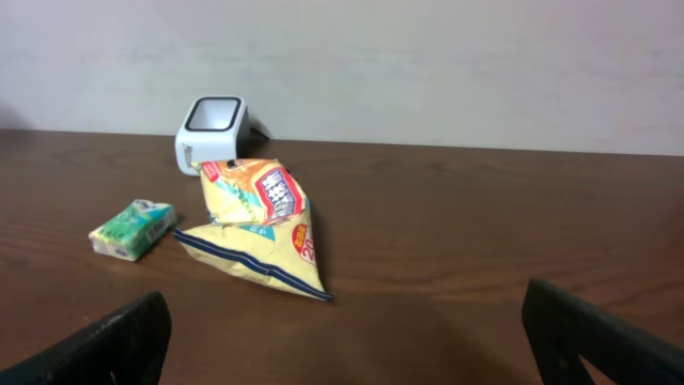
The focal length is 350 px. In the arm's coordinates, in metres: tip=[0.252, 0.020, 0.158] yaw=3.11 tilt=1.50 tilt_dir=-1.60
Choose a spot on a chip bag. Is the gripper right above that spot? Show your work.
Chip bag: pixel (254, 244)
Spot straight below the gripper: below the image
Offset right in the image ≈ -0.069 m
Offset up in the image ≈ 0.156 m
Image right, in the arm's axes = (cos(yaw), sin(yaw)) = (cos(3.11), sin(3.11)) = (-1.000, 0.032)
Image up, in the arm's axes = (-sin(yaw), cos(yaw)) = (-0.032, -1.000)
Move = offset right × image right + offset up × image up = -0.069 × (-1.000, 0.032) + 0.156 × (-0.032, -1.000) = (0.064, -0.158) m
Goal = tip + move = (0.252, 0.020) + (0.064, -0.158) = (0.316, -0.138) m
Length of the move = √(0.064² + (-0.158)²) = 0.170 m
Lined up (within 0.02 m)? 0.170 ≥ 0.02, so no
